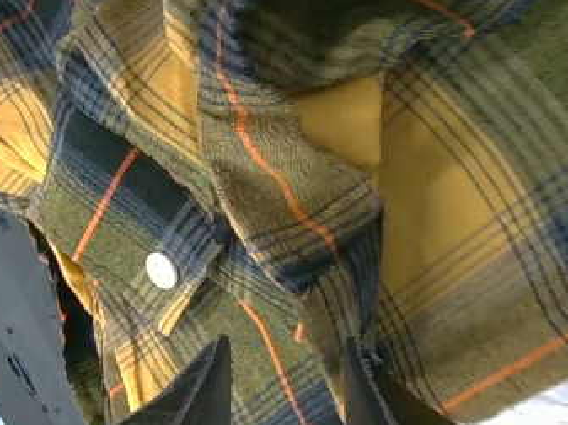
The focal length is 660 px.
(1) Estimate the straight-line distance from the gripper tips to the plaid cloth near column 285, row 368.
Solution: 0.062 metres
